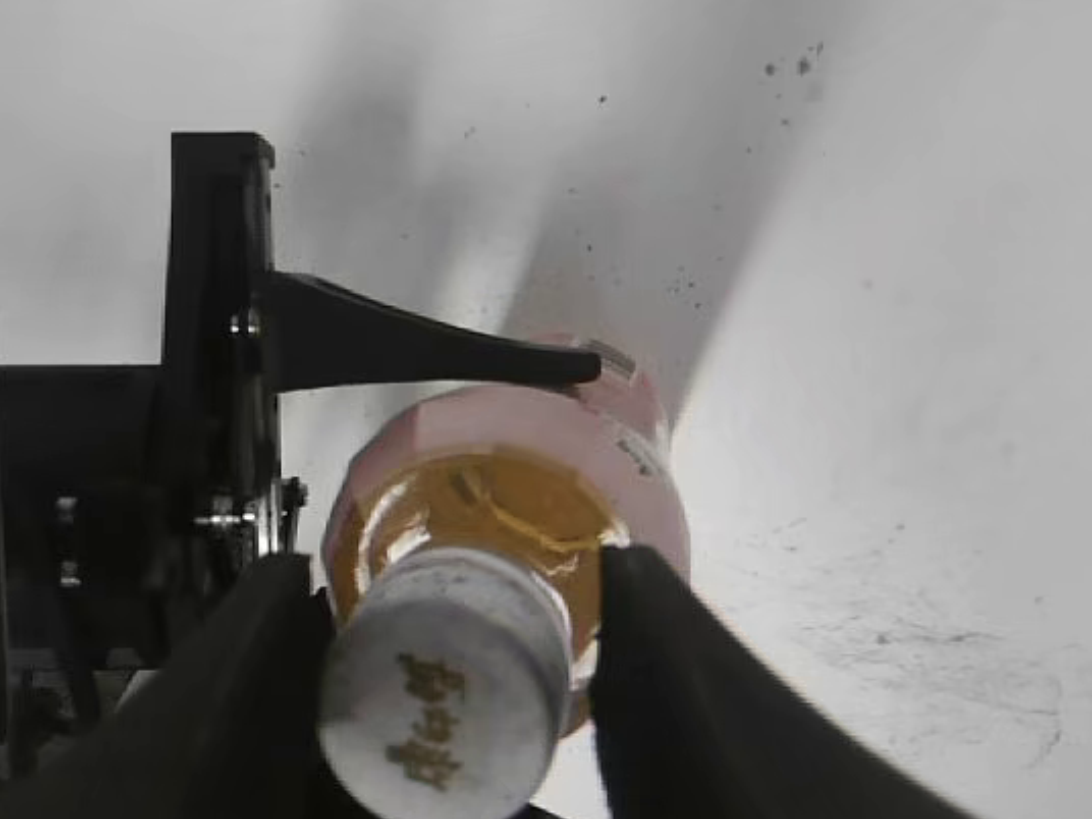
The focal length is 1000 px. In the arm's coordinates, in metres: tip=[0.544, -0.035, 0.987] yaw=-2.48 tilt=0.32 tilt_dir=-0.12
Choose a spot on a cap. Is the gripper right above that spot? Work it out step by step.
Cap: at (443, 710)
Going straight down, the gripper lands at: (459, 623)
Offset right in the image: about 0.001 m
Offset up in the image: about -0.006 m
Image right, in the arm's axes = (cos(yaw), sin(yaw)) = (cos(-2.48), sin(-2.48)) = (-0.789, -0.614)
Image up, in the arm's axes = (-sin(yaw), cos(yaw)) = (0.614, -0.789)
Move = offset right * image right + offset up * image up = 0.001 * (-0.789, -0.614) + (-0.006) * (0.614, -0.789) = (-0.004, 0.004) m
Target = tip + move = (0.544, -0.035) + (-0.004, 0.004) = (0.540, -0.031) m
Distance to move = sqrt((-0.004)^2 + 0.004^2) = 0.006 m
Lined up (within 0.02 m)? 0.006 < 0.02, so yes
